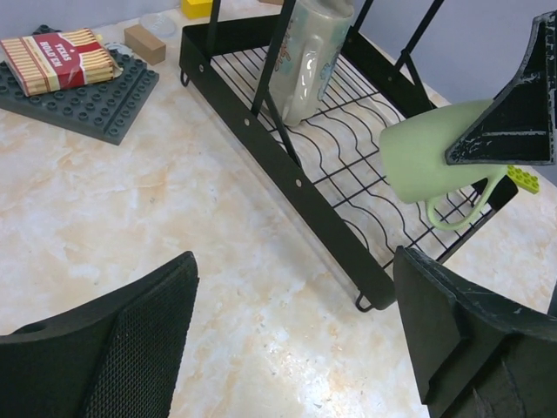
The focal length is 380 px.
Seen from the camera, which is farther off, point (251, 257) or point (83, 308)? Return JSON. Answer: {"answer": "point (251, 257)"}
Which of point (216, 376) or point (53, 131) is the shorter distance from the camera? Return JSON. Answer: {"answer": "point (216, 376)"}
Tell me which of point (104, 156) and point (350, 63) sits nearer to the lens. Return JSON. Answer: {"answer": "point (104, 156)"}
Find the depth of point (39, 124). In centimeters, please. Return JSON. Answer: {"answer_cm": 41.6}
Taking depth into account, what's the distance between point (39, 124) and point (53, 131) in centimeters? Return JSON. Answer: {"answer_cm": 1.5}
